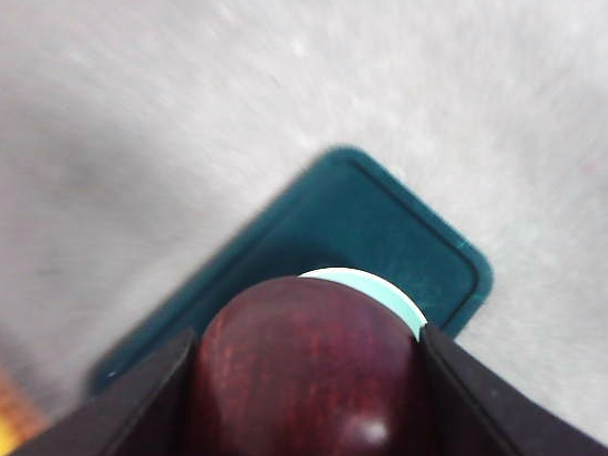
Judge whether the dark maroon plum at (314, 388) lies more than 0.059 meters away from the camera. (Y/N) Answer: Y
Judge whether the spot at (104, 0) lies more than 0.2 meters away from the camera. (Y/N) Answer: Y
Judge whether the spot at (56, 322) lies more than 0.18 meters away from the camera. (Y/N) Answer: Y
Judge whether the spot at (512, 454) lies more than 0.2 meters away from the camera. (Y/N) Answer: N
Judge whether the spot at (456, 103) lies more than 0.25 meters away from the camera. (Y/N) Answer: Y
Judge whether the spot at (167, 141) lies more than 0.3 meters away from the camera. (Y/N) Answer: Y
